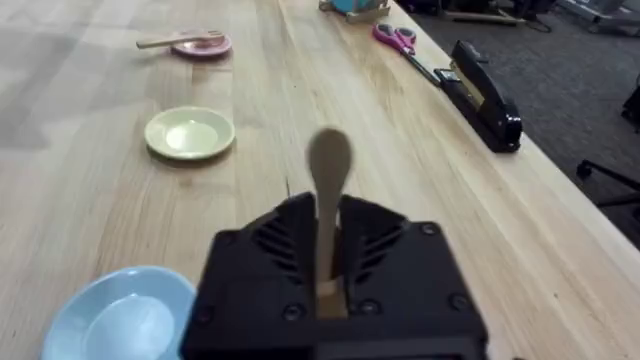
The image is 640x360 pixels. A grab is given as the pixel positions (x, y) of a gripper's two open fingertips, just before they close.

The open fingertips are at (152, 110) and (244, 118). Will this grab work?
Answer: No

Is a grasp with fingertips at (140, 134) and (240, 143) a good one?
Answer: Yes

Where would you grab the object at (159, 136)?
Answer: [[138, 140], [240, 136]]

